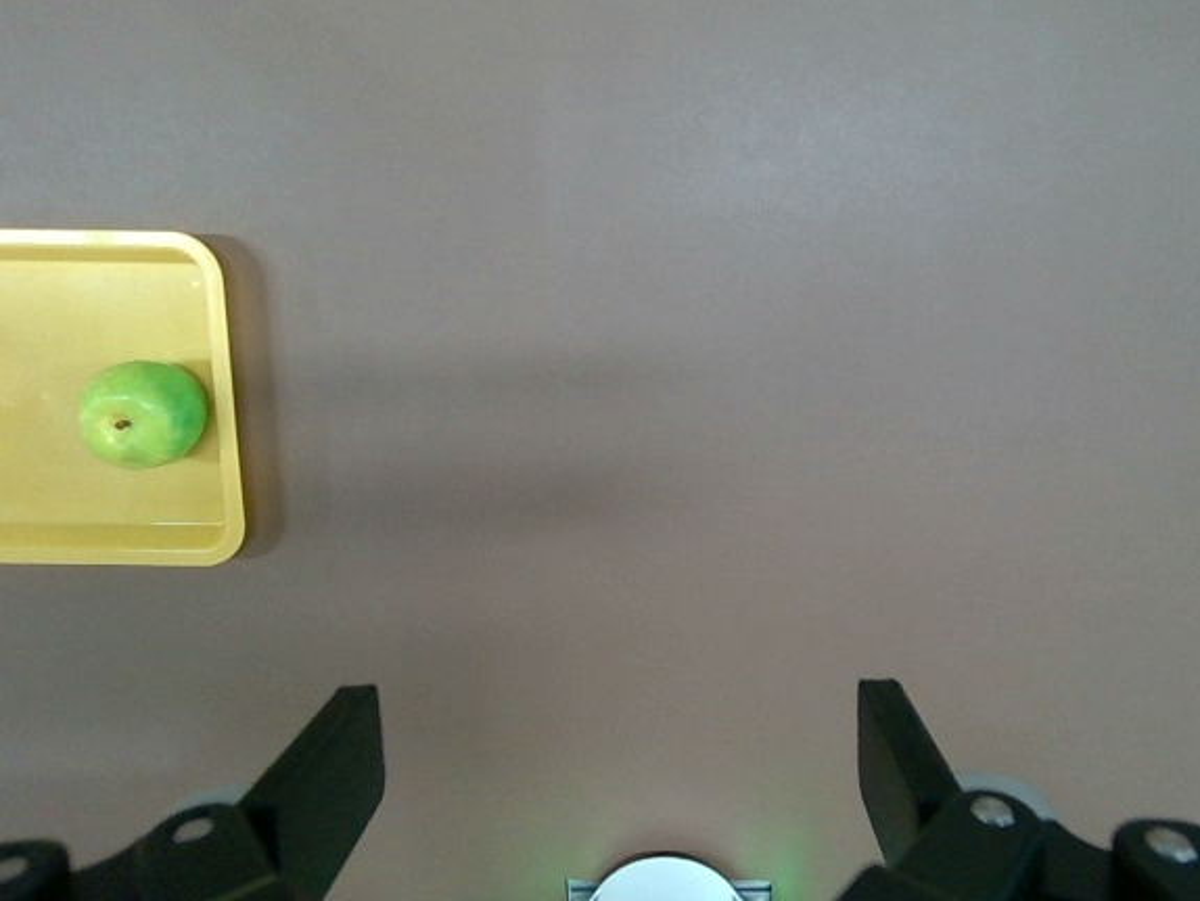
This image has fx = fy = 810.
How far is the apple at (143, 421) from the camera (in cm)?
60.6
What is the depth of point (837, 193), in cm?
61.2
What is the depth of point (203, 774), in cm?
72.4
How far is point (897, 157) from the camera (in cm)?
60.6
